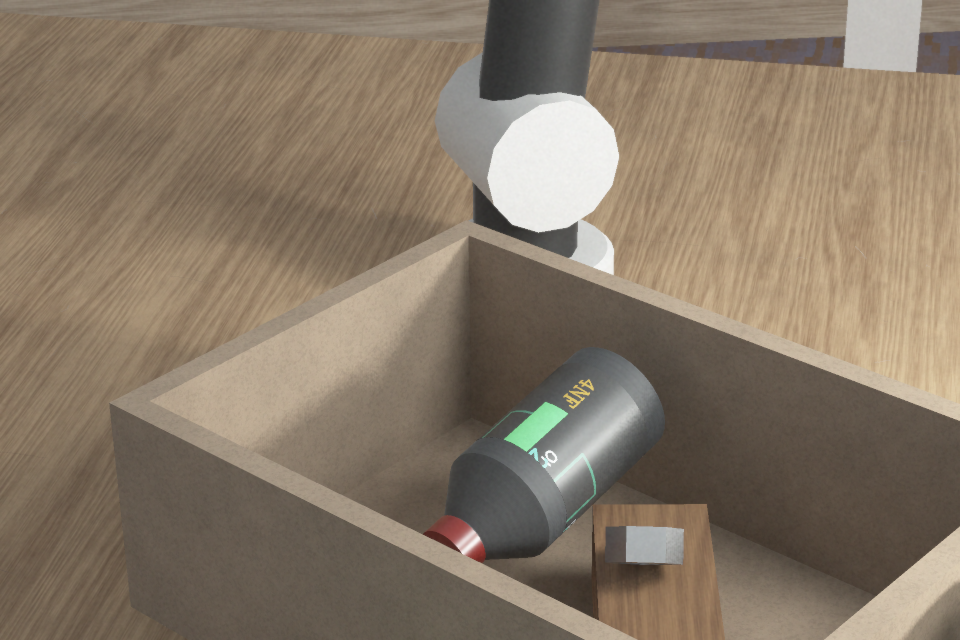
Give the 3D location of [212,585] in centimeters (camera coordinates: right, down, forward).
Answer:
(-12.9, 12.8, 106.8)

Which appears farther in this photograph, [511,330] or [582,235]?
[582,235]

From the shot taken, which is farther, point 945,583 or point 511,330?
point 511,330

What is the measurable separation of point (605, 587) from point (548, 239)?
361mm

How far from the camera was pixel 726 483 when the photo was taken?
1162 millimetres

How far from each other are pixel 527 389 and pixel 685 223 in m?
0.308

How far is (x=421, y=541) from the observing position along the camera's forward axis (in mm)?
962

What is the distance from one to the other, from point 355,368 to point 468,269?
0.310 feet

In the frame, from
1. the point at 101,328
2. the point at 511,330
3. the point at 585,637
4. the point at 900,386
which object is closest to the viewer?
the point at 585,637

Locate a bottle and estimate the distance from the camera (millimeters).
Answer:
(549, 458), 1078 millimeters

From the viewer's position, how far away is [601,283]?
1.172 m

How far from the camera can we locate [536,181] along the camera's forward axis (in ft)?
4.358

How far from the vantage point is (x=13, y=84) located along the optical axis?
1736mm

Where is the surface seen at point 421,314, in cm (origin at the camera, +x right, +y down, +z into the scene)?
(-3.2, -0.3, 121.3)

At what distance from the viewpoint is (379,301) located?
3.877ft

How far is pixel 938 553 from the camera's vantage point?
37.39 inches

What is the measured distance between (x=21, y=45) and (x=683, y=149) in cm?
56.5

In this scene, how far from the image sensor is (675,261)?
145.6cm
